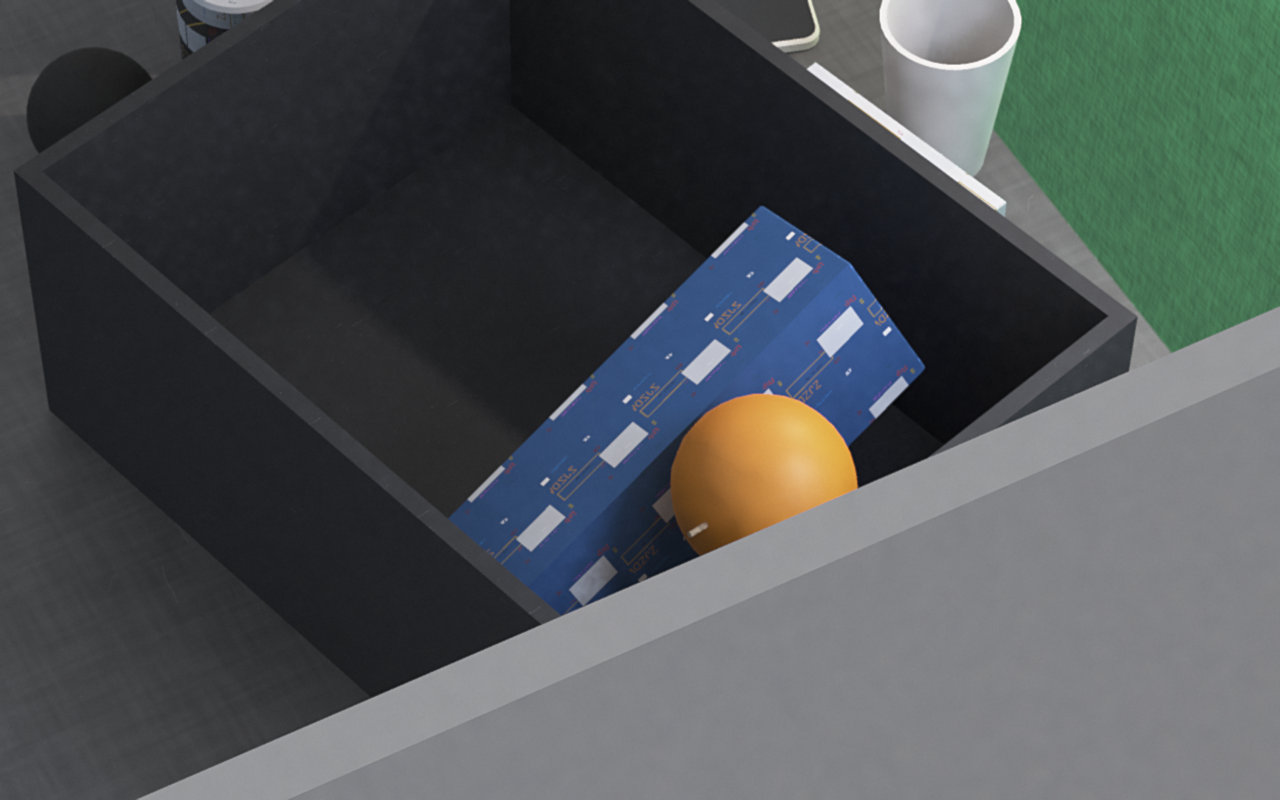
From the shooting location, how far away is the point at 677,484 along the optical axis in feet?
6.038

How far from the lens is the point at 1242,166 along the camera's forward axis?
256.0 centimetres

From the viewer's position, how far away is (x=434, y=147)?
7.084 feet

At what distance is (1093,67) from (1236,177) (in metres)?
0.157

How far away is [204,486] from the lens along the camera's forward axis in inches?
77.66

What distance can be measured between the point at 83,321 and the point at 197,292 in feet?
0.391

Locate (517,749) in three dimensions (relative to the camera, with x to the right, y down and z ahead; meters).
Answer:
(-0.036, 0.102, 1.269)

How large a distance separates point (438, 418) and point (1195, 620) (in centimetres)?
70.0

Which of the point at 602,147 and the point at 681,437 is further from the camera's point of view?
the point at 602,147

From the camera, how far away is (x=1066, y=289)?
1902 millimetres

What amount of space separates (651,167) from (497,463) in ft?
0.575

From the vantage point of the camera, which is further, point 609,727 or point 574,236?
point 574,236

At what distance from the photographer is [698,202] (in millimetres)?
2101

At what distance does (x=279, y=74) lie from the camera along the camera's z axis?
6.638 ft

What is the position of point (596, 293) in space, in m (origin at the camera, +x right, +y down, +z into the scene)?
(-0.021, -0.052, 2.111)

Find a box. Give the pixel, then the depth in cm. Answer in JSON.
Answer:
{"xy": [645, 399], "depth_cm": 189.3}

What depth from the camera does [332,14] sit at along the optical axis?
2026 millimetres

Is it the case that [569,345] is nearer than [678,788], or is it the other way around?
[678,788]
